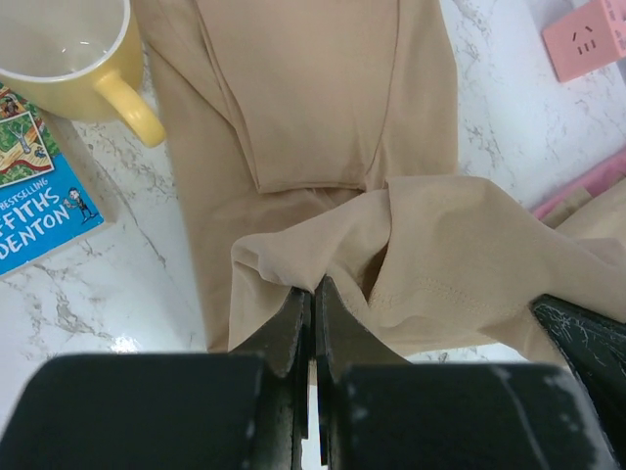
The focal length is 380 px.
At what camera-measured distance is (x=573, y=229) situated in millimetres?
342

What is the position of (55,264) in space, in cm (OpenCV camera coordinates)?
(-18.3, 2.0, 26.3)

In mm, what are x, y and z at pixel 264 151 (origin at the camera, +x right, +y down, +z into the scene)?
(-40, -63, 285)

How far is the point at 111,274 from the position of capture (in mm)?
273

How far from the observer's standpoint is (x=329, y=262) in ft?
0.471

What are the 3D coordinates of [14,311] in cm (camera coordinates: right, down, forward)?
(-20.5, 5.1, 25.6)

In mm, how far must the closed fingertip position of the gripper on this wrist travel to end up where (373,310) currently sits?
44

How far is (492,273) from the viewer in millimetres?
183

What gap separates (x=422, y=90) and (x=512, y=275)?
8.13 inches

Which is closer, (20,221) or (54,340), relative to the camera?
(20,221)

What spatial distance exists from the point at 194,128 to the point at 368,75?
0.151m

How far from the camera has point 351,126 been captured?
0.316 meters

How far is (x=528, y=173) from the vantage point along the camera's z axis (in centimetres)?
38.7

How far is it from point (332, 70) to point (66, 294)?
10.33 inches

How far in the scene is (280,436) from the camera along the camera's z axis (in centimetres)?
5.5

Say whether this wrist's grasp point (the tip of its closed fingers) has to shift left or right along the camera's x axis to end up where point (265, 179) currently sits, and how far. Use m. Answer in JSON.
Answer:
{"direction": "left", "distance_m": 0.038}

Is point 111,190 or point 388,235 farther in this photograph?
point 111,190

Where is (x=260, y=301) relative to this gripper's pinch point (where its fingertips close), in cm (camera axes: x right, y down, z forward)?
(-2.2, 0.8, 0.9)

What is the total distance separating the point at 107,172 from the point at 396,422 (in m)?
0.296

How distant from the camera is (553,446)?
0.029 m

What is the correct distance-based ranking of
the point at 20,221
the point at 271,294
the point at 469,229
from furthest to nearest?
the point at 20,221
the point at 469,229
the point at 271,294

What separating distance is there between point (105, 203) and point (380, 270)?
0.692ft

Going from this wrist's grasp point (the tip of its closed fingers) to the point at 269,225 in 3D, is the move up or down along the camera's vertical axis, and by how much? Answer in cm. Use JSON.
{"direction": "up", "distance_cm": 2.7}

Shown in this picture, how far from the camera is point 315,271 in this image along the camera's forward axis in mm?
133

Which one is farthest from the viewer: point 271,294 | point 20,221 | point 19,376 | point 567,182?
point 567,182

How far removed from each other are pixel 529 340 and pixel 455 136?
0.664ft

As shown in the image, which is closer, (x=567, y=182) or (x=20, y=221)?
(x=20, y=221)
